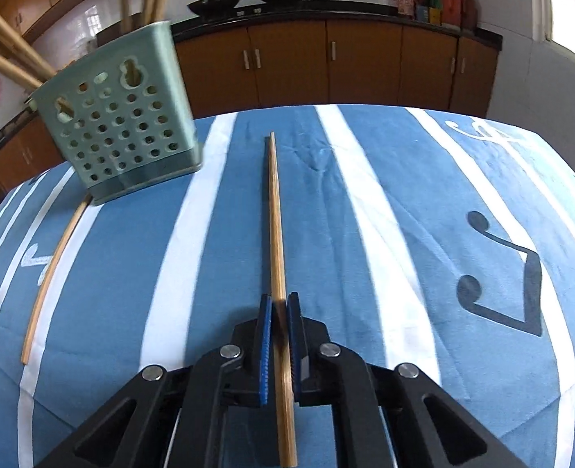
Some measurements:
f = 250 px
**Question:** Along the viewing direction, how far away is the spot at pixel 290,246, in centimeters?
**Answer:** 16cm

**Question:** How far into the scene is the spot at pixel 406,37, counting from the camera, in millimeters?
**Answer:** 915mm

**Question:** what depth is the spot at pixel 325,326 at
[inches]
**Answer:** 4in

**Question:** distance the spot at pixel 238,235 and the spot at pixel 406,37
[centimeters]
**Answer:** 144cm

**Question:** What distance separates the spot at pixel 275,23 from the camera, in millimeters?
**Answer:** 898mm

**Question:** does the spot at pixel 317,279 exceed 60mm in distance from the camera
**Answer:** yes

